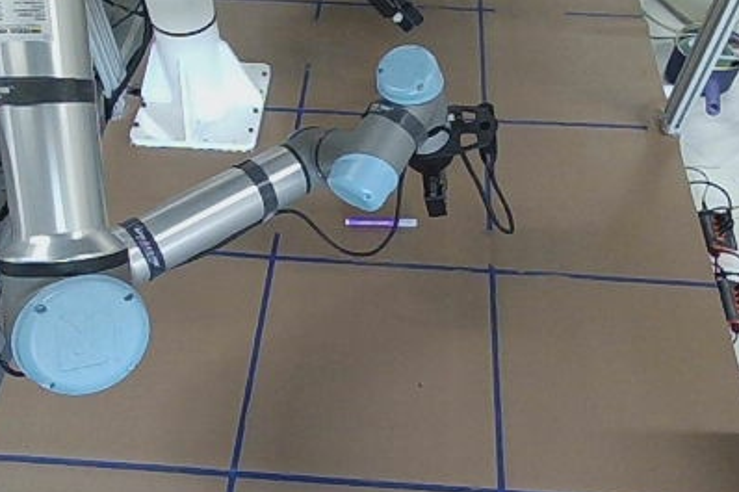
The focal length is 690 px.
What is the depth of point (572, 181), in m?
1.362
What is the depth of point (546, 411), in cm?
108.3
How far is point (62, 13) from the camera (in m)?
0.580
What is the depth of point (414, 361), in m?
1.132
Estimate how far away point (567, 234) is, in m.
1.292
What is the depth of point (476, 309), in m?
1.190
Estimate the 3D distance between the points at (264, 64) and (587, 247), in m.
0.823
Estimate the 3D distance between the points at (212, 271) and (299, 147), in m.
0.416
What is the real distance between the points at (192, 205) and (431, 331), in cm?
50.0
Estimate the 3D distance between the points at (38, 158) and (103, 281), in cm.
11.9
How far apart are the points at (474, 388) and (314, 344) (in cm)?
27.3
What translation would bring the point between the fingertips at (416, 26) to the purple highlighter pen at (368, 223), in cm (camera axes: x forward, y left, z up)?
-5.4, 9.5, -39.1
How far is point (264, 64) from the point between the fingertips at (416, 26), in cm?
39.0
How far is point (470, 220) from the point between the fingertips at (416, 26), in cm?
39.7
